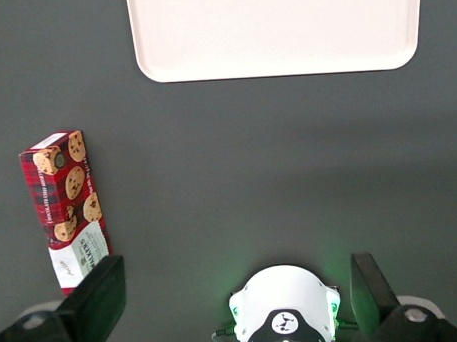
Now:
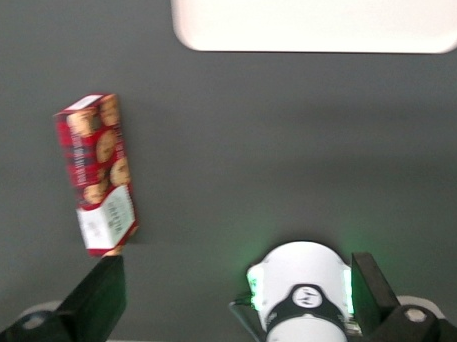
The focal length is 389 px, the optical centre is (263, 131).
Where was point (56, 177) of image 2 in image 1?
[26, 218]
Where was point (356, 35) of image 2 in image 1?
[315, 57]
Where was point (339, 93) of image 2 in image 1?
[304, 114]
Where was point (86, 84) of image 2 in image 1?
[50, 123]
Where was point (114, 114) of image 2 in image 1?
[80, 150]
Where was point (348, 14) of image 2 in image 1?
[305, 37]
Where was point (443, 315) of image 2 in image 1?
on the gripper
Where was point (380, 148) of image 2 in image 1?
[350, 165]
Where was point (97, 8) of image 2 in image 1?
[57, 47]
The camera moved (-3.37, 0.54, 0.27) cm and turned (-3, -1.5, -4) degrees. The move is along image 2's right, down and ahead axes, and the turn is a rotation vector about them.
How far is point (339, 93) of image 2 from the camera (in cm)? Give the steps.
Same point in image 1: (304, 114)
Lens distortion: small
With the camera's turn undone = (304, 114) rotated by (3, 1.5, 4) degrees = (316, 97)
Disparity in x = 316 - 339 = -23 px
Pixels from centre = 316 - 263 = 53 px
Depth = (focal length × move right - pixels from centre × move ahead) / disparity = (389 × (-3.37) - 53 × 0.27) / (-23) = (-1310.93 - 14.31) / (-23) = -1325.24 / (-23) = 57.6 cm
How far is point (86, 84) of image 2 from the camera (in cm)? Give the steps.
Same point in image 1: (50, 123)
Lens distortion: small
With the camera's turn undone = (50, 123) rotated by (3, 1.5, 4) degrees = (64, 88)
Disparity in x = 64 - 86 = -22 px
Pixels from centre = 64 - 263 = -199 px
Depth = (focal length × move right - pixels from centre × move ahead) / disparity = (389 × (-3.37) - (-199) × 0.27) / (-22) = (-1310.93 - (-53.73)) / (-22) = -1257.2 / (-22) = 57.1 cm
